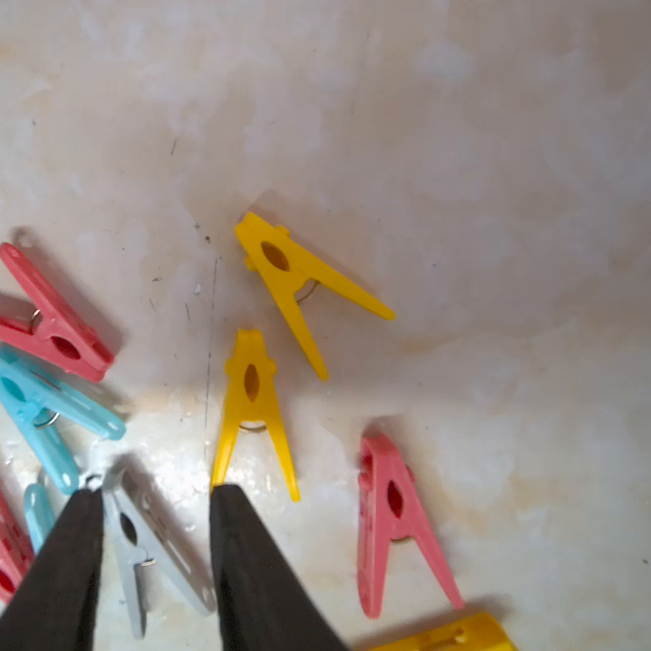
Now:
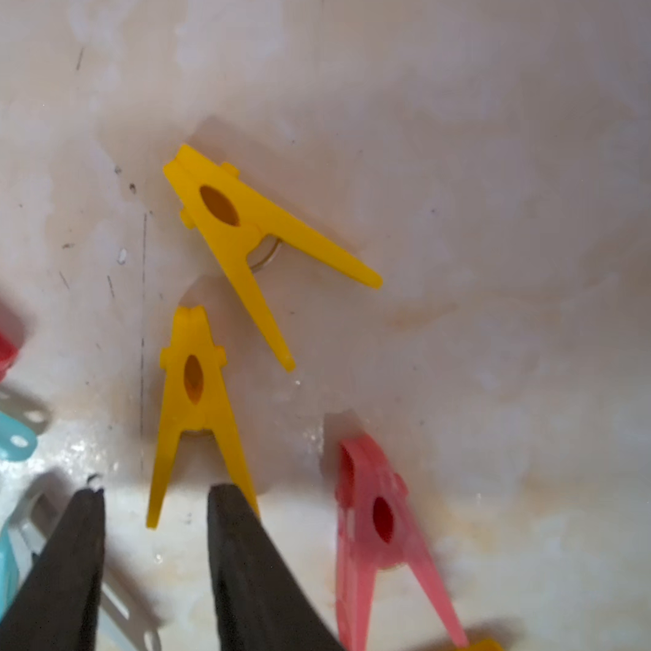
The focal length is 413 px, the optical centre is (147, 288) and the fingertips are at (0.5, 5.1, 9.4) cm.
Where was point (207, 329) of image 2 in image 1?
[263, 346]
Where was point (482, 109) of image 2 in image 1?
[471, 192]
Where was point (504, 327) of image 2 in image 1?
[491, 355]
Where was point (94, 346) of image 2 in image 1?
[172, 355]
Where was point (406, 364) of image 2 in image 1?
[414, 380]
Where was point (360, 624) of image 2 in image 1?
[377, 588]
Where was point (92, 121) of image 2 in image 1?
[179, 190]
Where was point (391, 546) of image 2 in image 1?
[402, 523]
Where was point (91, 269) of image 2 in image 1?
[173, 297]
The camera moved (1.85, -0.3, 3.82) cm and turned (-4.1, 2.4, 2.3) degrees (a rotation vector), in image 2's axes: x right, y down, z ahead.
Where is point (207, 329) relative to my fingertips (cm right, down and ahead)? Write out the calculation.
In image 1: (263, 346)
Lens distortion: small
Without the rotation = (263, 346) rotated by (4.1, -2.4, -2.3) degrees = (245, 311)
Shift in x = 245 - 207 = 38 px
Pixels from centre = 245 - 147 = 98 px
Depth = (focal length * move right - pixels from centre * move ahead) / shift = (413 * 1.85 - 98 * 3.82) / 38 = (764.05 - 374.36) / 38 = 389.69 / 38 = 10.3 cm
Right of the camera = (x - centre x) * depth / focal length = (207 - 147) * 10.3 / 413 = 1.5 cm
Down from the camera = (y - centre y) * depth / focal length = (329 - 288) * 10.3 / 413 = 1.0 cm
From the fingertips = (right, down, depth) - fingertips = (1.5, 1.0, 10.3) - (0.5, 5.1, 9.4) = (1.0, -4.1, 0.9) cm
Between the fingers? no
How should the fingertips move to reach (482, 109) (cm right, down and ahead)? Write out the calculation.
In image 1: (471, 192)
Lens distortion: small
Without the rotation = (471, 192) rotated by (4.1, -2.4, -2.3) degrees = (445, 151)
Shift in y = 151 - 109 = 42 px
Pixels from centre = 151 - 288 = -137 px
Depth = (focal length * move down - pixels from centre * move ahead) / shift = (413 * (-0.3) - (-137) * 3.82) / 42 = (-123.9 - (-523.34)) / 42 = 399.44 / 42 = 9.5 cm
Right of the camera ~ 7.7 cm
Down from the camera ~ -3.9 cm
From the fingertips = (right, down, depth) - fingertips = (7.7, -3.9, 9.5) - (0.5, 5.1, 9.4) = (7.2, -9.0, 0.1) cm
Between the fingers? no
